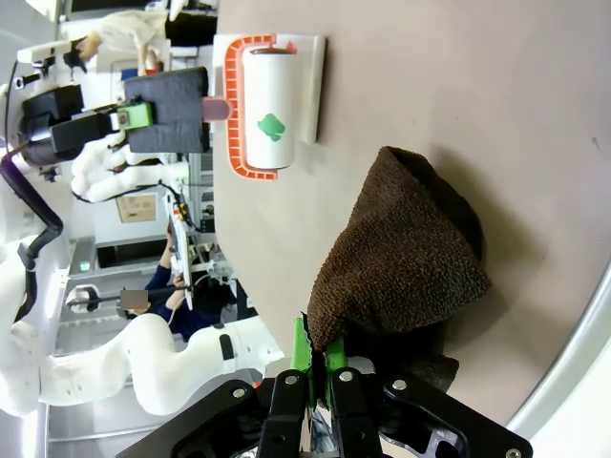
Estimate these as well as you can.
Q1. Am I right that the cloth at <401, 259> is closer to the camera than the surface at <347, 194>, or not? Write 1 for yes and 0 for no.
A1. 1

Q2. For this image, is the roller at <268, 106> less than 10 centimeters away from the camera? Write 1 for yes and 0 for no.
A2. 0

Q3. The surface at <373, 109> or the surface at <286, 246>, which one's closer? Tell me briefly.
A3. It's the surface at <373, 109>.

